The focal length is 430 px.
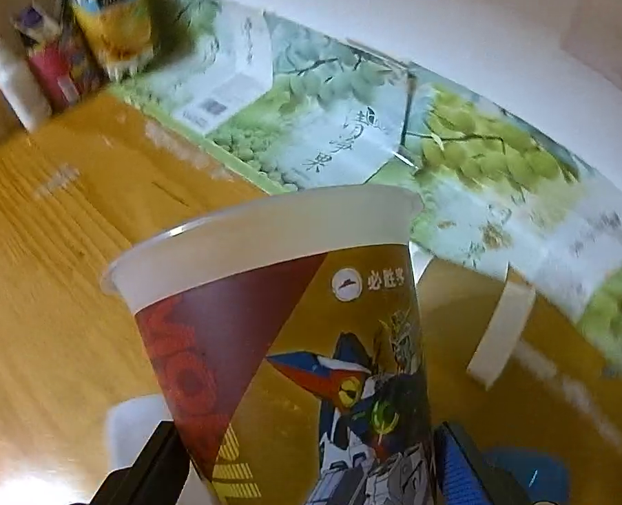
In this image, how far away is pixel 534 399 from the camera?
0.259 meters

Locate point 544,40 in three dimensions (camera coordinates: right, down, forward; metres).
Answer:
(0.135, -0.131, 0.202)

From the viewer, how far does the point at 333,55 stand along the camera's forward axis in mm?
334

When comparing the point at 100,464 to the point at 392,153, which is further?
the point at 392,153

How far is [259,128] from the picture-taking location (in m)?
0.392

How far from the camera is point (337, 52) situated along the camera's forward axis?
32.7 centimetres

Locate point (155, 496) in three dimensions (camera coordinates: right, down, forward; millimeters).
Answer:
(-36, 54, 80)

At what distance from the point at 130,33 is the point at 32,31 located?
0.112m

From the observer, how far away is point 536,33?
203 mm

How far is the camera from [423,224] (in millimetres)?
330

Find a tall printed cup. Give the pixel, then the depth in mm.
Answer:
(299,436), 79 mm

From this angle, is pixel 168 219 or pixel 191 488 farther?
pixel 168 219

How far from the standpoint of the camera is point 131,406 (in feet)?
0.711

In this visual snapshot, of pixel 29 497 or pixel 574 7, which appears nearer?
pixel 574 7

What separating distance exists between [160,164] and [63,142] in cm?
14.7

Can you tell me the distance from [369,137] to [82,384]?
316mm

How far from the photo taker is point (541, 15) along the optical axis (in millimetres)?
192

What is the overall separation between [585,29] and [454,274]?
172 mm
